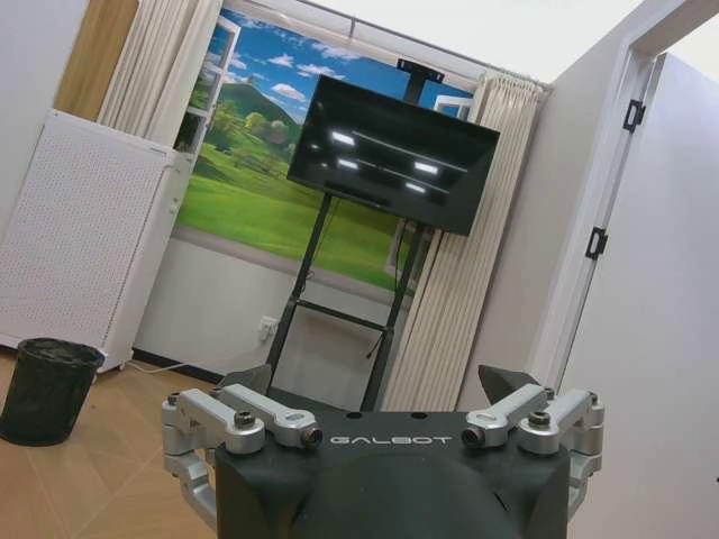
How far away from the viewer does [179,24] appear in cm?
221.7

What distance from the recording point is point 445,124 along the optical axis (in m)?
2.17

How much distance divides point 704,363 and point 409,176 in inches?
55.36

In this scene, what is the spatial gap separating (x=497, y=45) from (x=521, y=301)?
1429mm

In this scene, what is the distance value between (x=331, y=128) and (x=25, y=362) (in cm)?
156.4

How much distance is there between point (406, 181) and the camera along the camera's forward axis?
7.080 ft

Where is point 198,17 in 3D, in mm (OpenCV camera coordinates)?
(-809, -1335, 2259)

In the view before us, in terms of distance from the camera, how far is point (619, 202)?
1.53 m

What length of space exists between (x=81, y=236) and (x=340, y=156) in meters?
1.20

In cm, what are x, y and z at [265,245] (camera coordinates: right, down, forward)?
(-47.6, -15.2, 236.8)

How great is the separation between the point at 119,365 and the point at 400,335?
1400mm

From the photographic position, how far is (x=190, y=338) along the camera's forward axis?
2346mm

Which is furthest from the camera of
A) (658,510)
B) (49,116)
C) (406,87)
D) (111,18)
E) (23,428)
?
(406,87)

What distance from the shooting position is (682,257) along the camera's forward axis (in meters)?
1.25

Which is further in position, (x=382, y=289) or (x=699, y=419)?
(x=382, y=289)

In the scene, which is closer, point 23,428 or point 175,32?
point 23,428

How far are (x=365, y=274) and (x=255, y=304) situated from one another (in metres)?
0.62

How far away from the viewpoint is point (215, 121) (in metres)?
2.36

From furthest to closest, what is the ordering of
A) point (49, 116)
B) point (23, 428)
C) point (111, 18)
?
point (111, 18)
point (49, 116)
point (23, 428)

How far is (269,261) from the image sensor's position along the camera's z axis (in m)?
2.37

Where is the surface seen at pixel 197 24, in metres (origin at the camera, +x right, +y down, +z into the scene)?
(-0.812, -1.295, 2.250)

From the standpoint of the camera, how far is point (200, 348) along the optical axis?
2.35 metres

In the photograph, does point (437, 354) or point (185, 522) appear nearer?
point (185, 522)
